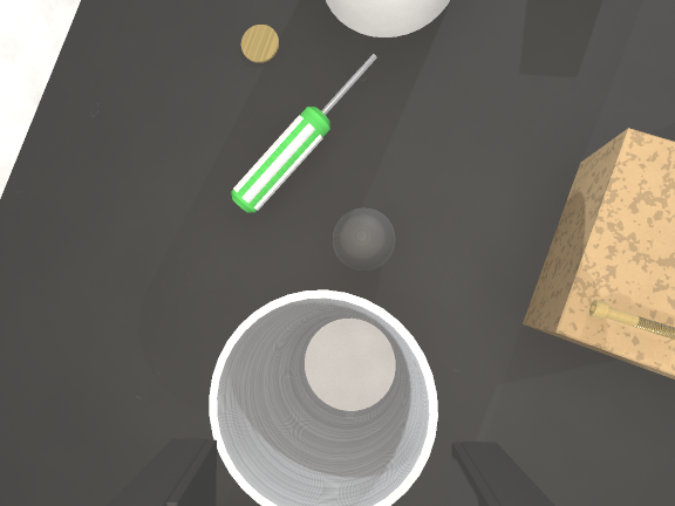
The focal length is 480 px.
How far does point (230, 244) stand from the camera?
0.286m

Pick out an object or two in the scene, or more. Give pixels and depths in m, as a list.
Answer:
- box [636, 257]: 0.202 m
- ball [363, 239]: 0.242 m
- coin [259, 43]: 0.293 m
- bolt [636, 321]: 0.194 m
- screwdriver [287, 151]: 0.267 m
- cup [324, 408]: 0.260 m

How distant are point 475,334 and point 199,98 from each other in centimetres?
21.7

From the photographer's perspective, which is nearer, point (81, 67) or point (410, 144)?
point (410, 144)

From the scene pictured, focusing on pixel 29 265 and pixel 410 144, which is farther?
pixel 29 265

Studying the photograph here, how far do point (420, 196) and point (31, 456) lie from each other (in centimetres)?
28.4

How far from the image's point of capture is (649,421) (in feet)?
0.816

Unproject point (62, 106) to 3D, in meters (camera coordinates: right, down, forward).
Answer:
(-0.177, -0.095, 0.309)

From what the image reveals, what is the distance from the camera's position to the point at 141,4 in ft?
1.009

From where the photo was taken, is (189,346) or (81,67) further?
(81,67)

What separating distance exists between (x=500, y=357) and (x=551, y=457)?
58 millimetres

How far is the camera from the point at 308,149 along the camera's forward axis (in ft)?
0.892

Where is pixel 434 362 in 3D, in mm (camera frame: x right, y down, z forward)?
(54, 61, 265)

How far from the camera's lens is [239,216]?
0.287 meters

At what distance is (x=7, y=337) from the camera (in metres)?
0.300

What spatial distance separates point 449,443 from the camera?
0.855 ft

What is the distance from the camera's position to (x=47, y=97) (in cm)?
31.1

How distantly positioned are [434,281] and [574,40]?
0.158 meters
